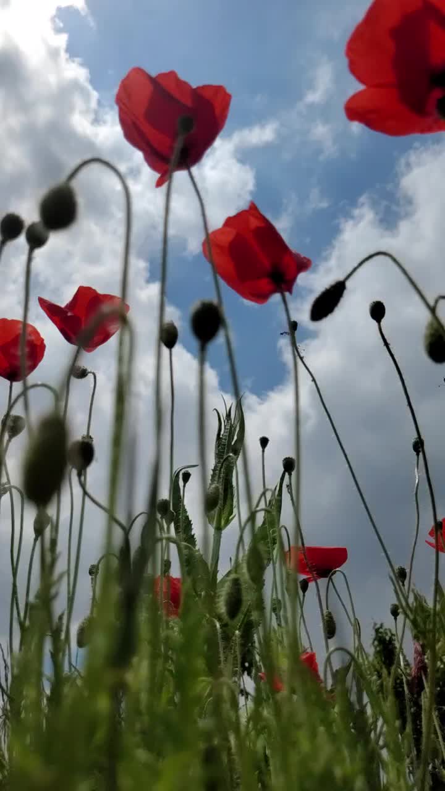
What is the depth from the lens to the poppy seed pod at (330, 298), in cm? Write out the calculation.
Edge pixels: (345, 283), (310, 319)
Actual size across the view ≈ 2.7 cm
Size in pixels = sqrt((345 - 310)^2 + (319 - 283)^2) = 50 px
Focal length ≈ 580 px
Distance = focal length * actual size / size in pixels = 580 * 2.7 / 50 = 31.3 cm
